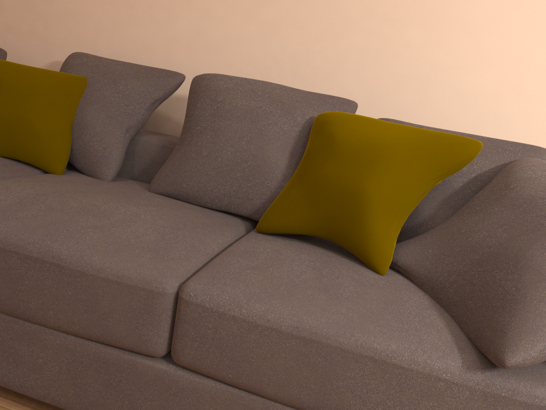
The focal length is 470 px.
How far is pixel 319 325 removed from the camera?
1.16 meters

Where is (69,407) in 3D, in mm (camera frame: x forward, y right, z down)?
(1400, -604, 598)

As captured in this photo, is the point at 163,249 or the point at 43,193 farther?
the point at 43,193

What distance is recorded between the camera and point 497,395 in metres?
1.07

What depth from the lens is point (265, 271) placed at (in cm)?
139

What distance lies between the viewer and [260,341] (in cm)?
119

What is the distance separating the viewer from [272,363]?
47.0 inches

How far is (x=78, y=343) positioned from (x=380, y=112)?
5.78ft

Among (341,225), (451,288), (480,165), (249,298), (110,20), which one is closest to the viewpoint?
(249,298)

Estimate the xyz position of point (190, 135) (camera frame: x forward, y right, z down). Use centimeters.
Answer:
(202, -35, -30)

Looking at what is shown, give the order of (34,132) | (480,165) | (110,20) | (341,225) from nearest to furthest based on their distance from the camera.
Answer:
1. (341,225)
2. (480,165)
3. (34,132)
4. (110,20)

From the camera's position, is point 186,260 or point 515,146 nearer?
point 186,260

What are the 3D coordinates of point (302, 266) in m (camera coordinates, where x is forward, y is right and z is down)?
(1.46, 0.09, 0.19)

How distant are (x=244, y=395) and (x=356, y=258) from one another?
601 millimetres

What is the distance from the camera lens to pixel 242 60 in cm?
255

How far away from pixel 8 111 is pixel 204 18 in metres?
1.10

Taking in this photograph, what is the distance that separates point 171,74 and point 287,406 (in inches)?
65.7

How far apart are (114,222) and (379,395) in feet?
3.11

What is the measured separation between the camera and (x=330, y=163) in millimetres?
1632

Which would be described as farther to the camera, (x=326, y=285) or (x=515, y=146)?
(x=515, y=146)

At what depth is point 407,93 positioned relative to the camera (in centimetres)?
237

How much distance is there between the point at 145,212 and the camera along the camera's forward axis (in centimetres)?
168

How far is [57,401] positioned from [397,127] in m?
1.42
